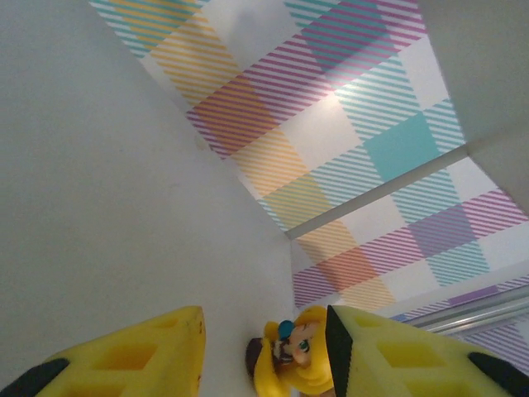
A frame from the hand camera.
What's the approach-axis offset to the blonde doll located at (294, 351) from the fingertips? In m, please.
0.042 m

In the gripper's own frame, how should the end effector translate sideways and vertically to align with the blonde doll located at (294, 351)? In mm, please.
right: 15 mm, down: 66 mm

